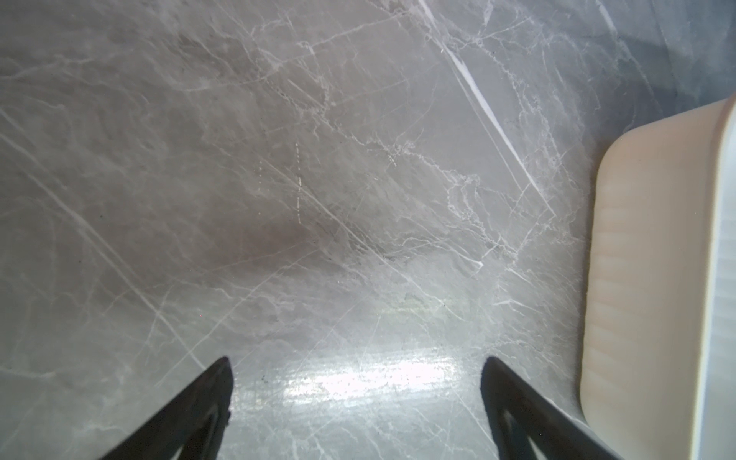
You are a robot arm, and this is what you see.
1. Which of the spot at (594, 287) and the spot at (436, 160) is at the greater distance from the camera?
spot at (594, 287)
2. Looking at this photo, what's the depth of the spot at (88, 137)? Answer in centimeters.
11.6
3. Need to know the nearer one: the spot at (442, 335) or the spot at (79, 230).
spot at (79, 230)
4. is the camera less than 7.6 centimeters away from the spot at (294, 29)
no
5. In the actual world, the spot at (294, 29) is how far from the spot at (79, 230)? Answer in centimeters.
13.7
